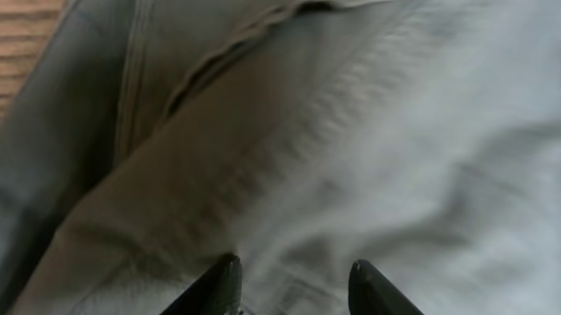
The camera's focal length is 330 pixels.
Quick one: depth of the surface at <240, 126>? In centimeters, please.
Roughly 13.9 cm from the viewpoint.
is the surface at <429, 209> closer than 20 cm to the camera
yes
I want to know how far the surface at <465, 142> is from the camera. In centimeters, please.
Maybe 16.0 cm.
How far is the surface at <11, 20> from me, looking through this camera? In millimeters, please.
It's 107 mm away.
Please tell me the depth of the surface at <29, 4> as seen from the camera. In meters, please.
It's 0.106 m away.
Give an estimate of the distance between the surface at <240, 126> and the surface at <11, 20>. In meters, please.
Somewhere around 0.081 m.
